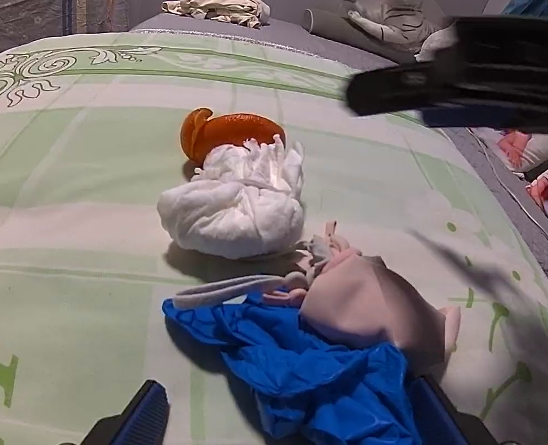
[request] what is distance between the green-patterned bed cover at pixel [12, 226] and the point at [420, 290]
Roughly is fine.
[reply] 232 mm
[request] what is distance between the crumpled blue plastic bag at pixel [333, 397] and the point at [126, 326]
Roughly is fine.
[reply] 85 mm
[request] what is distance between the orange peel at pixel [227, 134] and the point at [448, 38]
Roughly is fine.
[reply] 2122 mm
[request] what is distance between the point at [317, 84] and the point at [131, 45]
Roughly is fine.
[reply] 252 mm
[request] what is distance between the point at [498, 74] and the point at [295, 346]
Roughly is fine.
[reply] 112 mm
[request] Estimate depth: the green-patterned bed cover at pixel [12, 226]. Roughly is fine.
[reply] 148 mm
